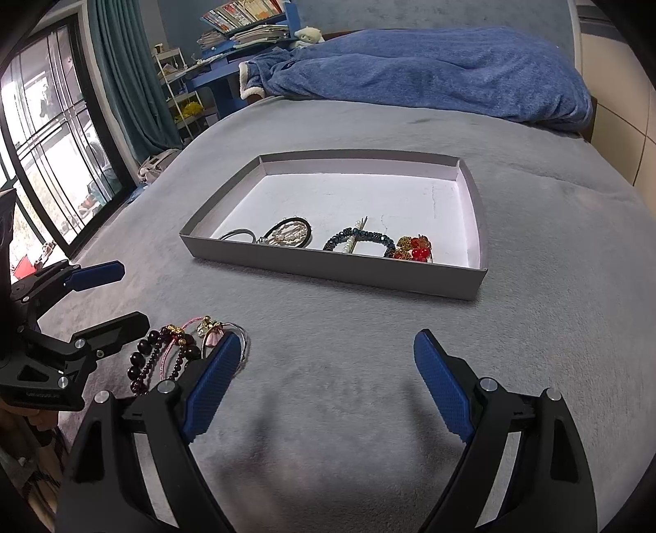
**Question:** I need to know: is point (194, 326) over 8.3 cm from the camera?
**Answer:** yes

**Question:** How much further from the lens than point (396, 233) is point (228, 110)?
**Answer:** roughly 134.4 cm

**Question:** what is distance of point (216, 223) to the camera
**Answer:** roughly 29.3 cm

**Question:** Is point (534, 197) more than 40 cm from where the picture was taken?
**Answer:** no

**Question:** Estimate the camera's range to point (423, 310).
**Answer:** roughly 17.9 cm

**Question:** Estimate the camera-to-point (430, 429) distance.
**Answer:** roughly 12.0 cm

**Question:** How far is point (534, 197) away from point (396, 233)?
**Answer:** roughly 23.4 cm

